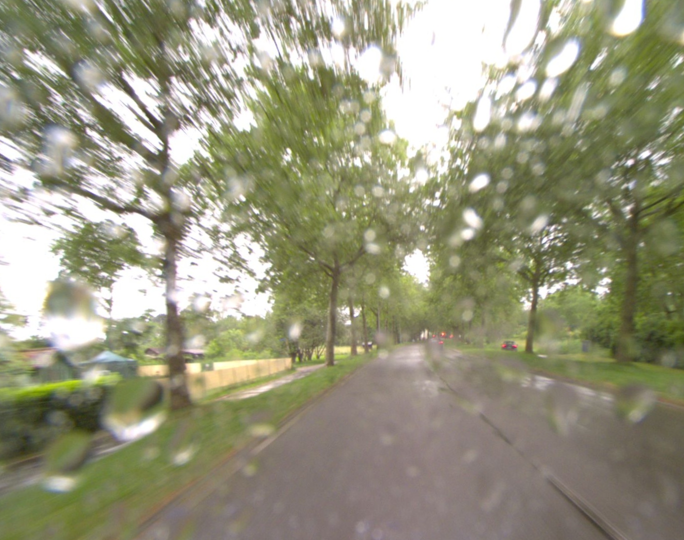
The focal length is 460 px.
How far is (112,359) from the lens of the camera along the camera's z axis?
36.1m

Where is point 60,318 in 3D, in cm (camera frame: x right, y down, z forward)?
(-2441, 454, 4304)

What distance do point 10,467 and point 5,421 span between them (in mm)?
1296

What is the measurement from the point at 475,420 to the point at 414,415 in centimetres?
142

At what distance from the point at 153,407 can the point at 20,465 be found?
8.23 meters

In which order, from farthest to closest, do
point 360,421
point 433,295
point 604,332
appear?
1. point 433,295
2. point 604,332
3. point 360,421

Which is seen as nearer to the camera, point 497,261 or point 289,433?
point 289,433

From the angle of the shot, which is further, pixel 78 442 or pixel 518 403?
pixel 78 442

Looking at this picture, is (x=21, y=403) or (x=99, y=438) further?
(x=99, y=438)

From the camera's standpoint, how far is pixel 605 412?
804 cm

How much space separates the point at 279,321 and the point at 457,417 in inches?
1895

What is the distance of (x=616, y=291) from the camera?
39408 mm

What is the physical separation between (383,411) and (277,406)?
2626 mm

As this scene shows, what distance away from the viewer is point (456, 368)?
20.9 m

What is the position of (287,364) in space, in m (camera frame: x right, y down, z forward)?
(-4.79, 8.84, 42.01)

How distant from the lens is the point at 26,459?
504 inches

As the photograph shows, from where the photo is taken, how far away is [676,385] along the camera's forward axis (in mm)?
9756

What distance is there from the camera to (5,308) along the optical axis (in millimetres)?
30255

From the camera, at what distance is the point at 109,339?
132 ft

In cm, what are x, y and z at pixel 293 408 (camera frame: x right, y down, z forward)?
(-109, 327, 1056)

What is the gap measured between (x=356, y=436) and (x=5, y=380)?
26097 millimetres

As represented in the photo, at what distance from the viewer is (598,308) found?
4245 cm

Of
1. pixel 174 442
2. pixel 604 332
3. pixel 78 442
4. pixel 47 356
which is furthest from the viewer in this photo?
pixel 604 332
